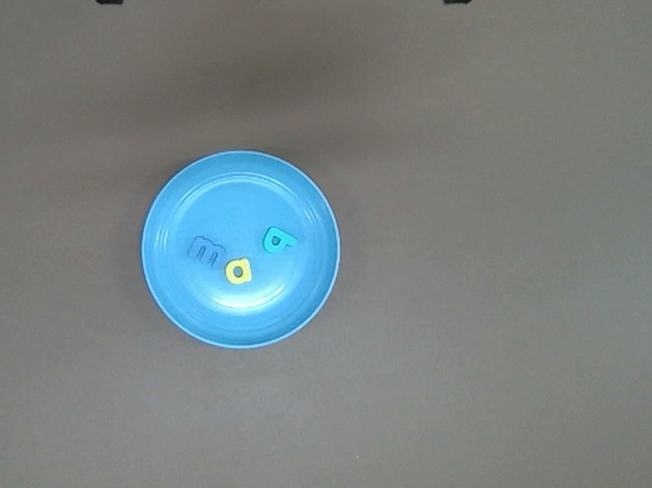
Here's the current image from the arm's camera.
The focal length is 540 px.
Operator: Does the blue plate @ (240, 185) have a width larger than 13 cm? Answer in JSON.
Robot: {"value": true}
